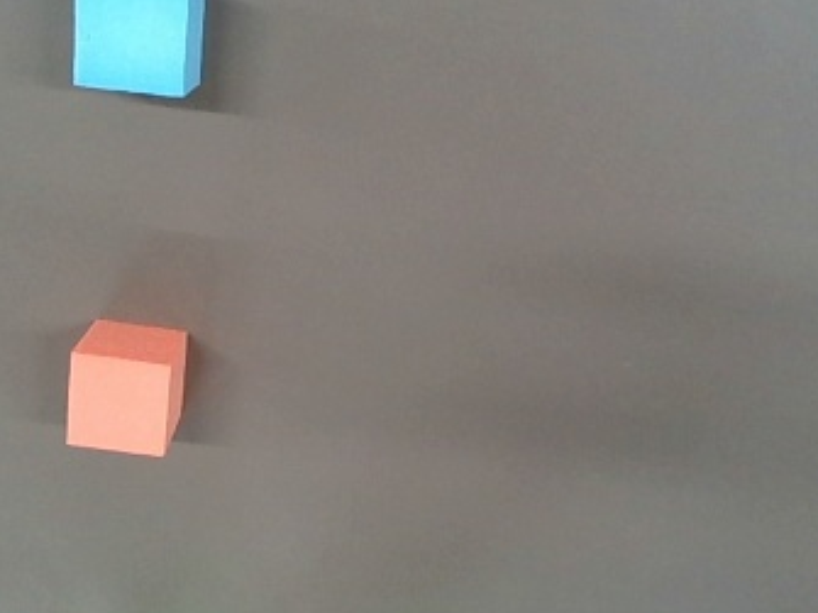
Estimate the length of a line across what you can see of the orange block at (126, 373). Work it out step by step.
Physical size ≈ 7.9 cm
Edges: (119, 449), (132, 325)
Apparent size = √((132 - 119)² + (449 - 325)²) = 125 px
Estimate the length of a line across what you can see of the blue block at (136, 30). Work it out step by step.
Physical size ≈ 6.6 cm
Edges: (73, 28), (200, 34)
Apparent size = √((200 - 73)² + (34 - 28)²) = 127 px
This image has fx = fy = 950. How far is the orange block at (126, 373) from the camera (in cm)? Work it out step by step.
Distance = focal length × physical size / apparent size = 950 × 7.9 / 125 = 60.0 cm
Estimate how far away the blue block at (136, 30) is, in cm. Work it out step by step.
Distance = focal length × physical size / apparent size = 950 × 6.6 / 127 = 49.4 cm
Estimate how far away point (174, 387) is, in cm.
59.8
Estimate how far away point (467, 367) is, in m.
0.638
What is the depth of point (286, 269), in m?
0.610
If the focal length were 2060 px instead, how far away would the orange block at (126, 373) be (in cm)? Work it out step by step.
Distance = focal length × physical size / apparent size = 2060 × 7.9 / 125 = 130.2 cm
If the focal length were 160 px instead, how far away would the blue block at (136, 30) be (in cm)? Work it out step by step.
Distance = focal length × physical size / apparent size = 160 × 6.6 / 127 = 8.3 cm
